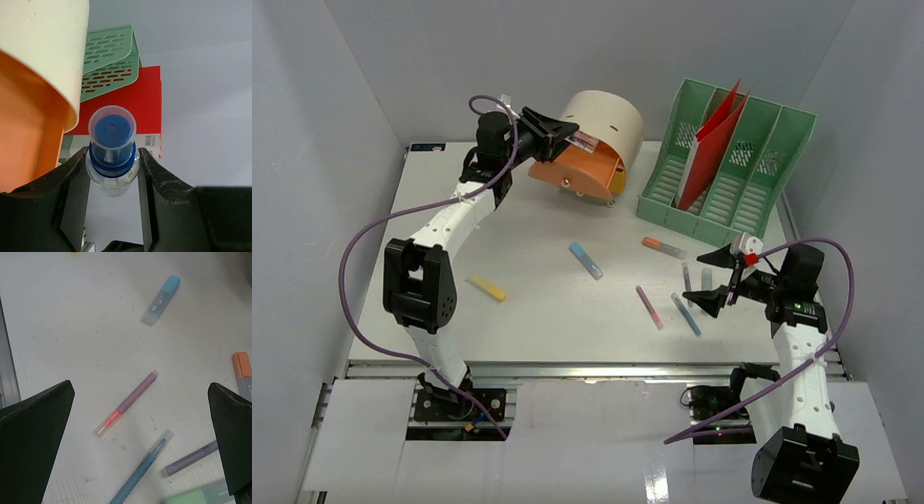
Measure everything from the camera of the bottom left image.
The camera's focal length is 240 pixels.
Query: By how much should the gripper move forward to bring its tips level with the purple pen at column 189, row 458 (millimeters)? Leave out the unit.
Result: 12
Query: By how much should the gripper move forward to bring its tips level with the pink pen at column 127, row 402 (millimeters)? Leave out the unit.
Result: 82
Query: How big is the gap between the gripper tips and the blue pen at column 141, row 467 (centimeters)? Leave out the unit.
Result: 17.6
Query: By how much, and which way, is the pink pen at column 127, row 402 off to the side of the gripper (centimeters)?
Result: left by 2.6
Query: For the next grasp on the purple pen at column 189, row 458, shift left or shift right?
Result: right
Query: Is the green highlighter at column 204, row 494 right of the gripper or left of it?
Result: right
